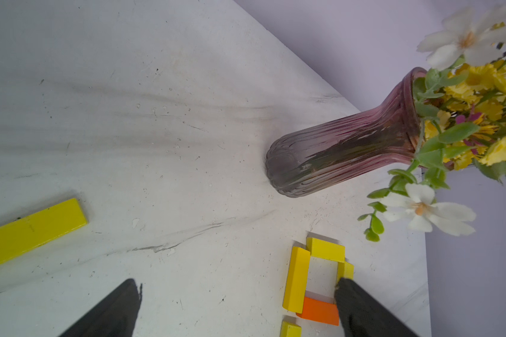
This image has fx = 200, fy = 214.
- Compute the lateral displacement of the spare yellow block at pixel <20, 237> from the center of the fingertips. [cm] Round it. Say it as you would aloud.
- Left: twenty-one centimetres
